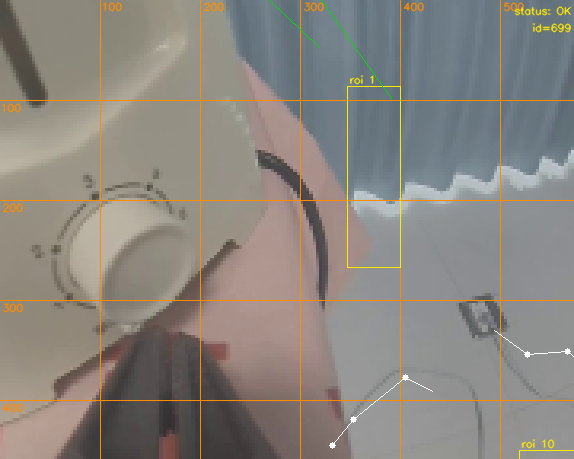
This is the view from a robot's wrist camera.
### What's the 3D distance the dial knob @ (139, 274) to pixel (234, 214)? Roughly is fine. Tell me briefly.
About 2 in.

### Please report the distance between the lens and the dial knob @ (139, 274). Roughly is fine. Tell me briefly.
It's roughly 3 in from the lens.

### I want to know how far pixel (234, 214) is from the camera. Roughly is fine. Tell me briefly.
The depth is 5 in.

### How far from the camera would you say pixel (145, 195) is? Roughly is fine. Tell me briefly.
Depth: 3 in.

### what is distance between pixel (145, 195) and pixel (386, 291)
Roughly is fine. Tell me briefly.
Roughly 40 in in a straight line.

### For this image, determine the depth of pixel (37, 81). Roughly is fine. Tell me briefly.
Maybe 2 in.

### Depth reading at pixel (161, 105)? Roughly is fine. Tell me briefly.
Pixel (161, 105) sits about 3 in away.

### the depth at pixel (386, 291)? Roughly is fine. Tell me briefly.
Pixel (386, 291) sits about 40 in away.

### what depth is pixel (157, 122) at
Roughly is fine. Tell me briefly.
Estimated at 3 in.

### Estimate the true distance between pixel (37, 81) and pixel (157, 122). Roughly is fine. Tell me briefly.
~1 in

